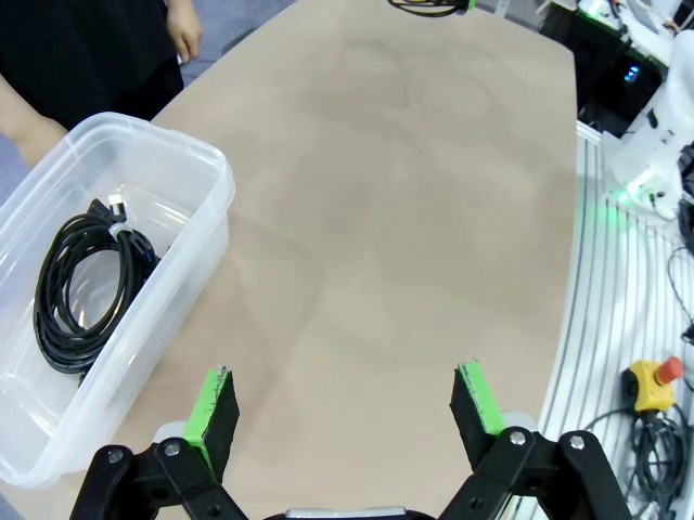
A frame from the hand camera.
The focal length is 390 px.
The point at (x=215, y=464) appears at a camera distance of 103 mm.
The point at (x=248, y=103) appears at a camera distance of 516 mm.
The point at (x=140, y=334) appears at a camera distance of 259 mm.
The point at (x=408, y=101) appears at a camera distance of 545 mm.
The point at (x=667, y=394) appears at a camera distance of 444 mm.
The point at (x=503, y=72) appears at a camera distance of 626 mm.
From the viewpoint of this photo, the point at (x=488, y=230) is 449 mm away.
